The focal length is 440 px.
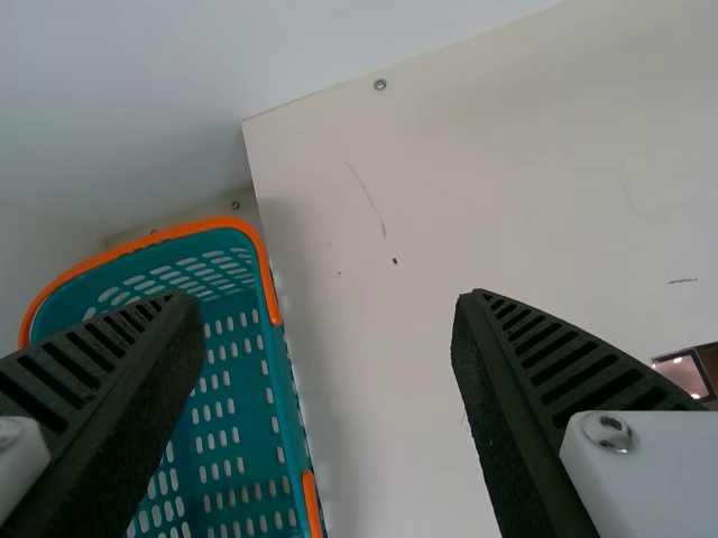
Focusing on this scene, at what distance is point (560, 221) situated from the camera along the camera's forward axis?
16.55 inches

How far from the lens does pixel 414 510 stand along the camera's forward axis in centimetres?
38.1

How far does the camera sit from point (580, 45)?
0.464 meters

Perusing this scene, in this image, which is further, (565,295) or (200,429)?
(200,429)

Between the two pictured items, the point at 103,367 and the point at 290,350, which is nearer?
the point at 103,367

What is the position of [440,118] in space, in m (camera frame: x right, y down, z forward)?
(0.089, -0.157, 0.476)

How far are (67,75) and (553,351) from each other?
1.677 ft

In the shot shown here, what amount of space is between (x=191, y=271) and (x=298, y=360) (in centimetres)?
18.4

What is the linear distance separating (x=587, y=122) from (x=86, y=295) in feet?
1.861

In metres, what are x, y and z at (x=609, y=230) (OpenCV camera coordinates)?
(0.236, -0.030, 0.409)

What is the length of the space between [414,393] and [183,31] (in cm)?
40.6

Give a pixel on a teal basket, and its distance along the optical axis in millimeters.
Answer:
(236,222), 438 millimeters

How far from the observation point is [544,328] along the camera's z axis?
97 mm

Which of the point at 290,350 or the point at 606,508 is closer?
the point at 606,508

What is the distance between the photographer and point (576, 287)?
0.402 meters

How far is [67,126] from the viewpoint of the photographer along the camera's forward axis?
0.480 meters

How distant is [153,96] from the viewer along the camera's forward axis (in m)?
0.474

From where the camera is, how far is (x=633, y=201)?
1.350ft
